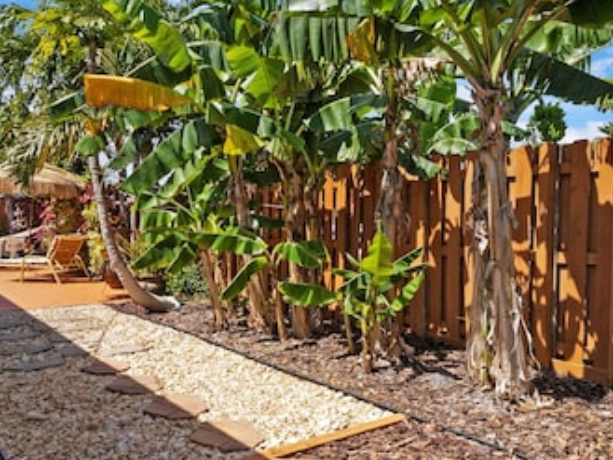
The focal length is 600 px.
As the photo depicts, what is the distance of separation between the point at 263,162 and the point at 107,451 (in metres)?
4.15

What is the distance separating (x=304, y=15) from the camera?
4.68 metres

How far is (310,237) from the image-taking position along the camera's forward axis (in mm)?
6353

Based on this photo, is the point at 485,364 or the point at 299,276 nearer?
the point at 485,364

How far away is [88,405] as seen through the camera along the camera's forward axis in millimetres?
4532

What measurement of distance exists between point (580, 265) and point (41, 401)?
13.8 ft

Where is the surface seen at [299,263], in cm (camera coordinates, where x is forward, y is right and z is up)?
(553, -6, -31)

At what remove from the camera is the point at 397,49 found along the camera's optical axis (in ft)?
14.9

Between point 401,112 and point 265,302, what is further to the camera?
point 265,302

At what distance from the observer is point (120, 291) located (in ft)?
33.0

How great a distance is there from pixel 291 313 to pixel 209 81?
2570 millimetres

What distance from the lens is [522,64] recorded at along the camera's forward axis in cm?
505

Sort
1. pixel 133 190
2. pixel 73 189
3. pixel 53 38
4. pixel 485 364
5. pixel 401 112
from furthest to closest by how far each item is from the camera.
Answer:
1. pixel 73 189
2. pixel 53 38
3. pixel 133 190
4. pixel 401 112
5. pixel 485 364

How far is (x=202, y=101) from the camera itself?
6.10 metres

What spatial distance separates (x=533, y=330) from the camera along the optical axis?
487cm

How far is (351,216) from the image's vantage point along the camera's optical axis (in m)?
6.83

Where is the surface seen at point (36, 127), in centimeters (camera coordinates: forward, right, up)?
(1191, -517, 196)

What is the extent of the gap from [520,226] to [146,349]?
3.94 m

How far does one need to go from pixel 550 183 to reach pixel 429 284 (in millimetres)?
1680

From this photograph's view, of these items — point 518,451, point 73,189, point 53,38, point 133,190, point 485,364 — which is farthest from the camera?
point 73,189

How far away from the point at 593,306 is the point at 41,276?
11841 millimetres

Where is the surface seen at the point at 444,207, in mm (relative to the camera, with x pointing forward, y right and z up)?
(5670, 1318, 211)

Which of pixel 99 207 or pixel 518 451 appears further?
pixel 99 207
